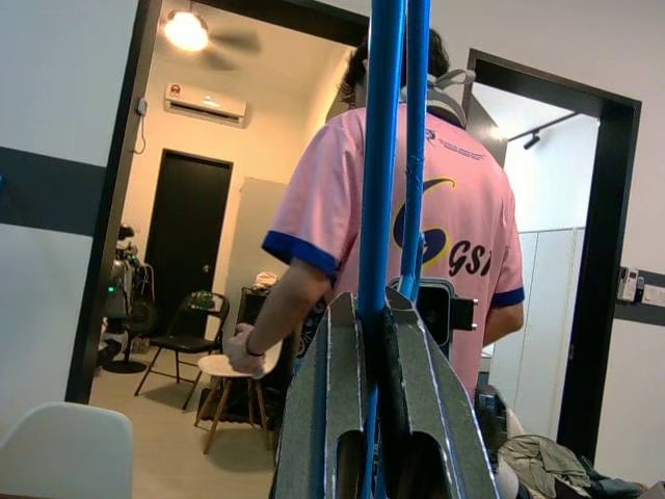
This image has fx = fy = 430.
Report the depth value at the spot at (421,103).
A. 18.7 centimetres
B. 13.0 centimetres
B
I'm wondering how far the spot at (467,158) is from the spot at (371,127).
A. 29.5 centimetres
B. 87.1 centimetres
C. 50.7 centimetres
B
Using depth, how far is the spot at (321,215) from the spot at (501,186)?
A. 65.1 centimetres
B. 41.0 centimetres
B
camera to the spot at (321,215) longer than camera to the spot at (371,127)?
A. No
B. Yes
B
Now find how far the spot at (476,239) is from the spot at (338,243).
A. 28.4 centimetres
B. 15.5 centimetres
A
